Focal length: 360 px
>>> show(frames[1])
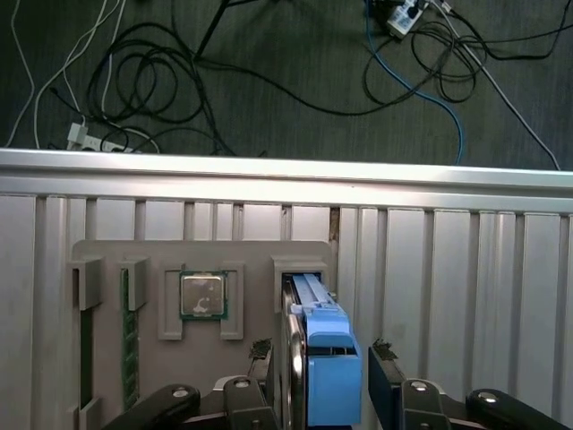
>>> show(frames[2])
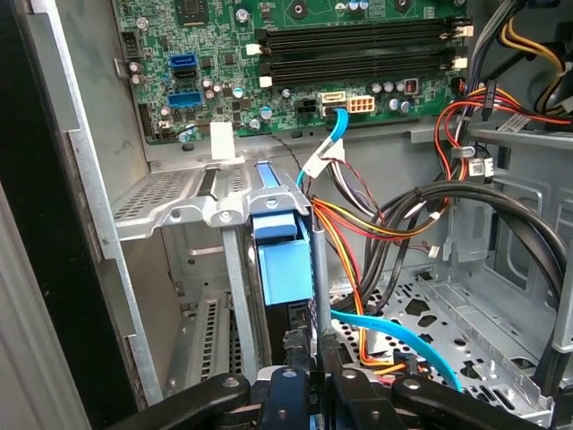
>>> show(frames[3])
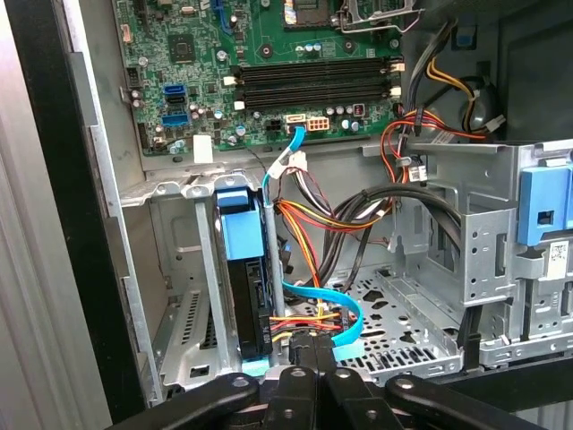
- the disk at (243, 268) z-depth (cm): 21
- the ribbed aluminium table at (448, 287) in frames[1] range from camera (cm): 30
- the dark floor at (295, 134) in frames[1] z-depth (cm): 113
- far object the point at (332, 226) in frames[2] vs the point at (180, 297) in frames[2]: point at (180, 297) in frames[2]
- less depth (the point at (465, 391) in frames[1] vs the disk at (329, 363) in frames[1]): disk at (329, 363) in frames[1]
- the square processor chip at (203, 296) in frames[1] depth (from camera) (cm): 27
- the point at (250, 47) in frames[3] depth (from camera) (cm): 31
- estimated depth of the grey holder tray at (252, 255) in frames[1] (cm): 28
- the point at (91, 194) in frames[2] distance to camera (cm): 12
